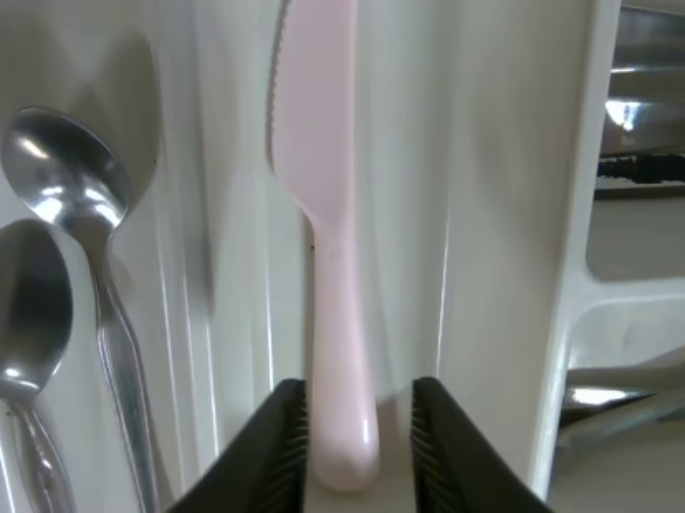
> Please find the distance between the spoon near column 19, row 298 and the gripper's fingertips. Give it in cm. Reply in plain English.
The gap from the gripper tips to the spoon near column 19, row 298 is around 10.0 centimeters.
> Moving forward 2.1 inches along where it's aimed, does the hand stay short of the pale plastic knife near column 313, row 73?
Yes
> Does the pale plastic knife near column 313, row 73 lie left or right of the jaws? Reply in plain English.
With the gripper as reference, the pale plastic knife near column 313, row 73 sits to the left.
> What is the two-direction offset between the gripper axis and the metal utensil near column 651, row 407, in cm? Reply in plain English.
To center the metal utensil near column 651, row 407 on the tool axis, the gripper moves 10.3 centimeters to the right and 7.4 centimeters down.
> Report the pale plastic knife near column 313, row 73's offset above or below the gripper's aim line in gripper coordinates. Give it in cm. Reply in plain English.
The up/down move of the end effector in its own frame that lines it up with the pale plastic knife near column 313, row 73 is 4.3 centimeters up.
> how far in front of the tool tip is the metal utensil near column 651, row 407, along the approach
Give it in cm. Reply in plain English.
In the pointing direction, the distance still to close between the jaws and the metal utensil near column 651, row 407 is 7.1 centimeters.
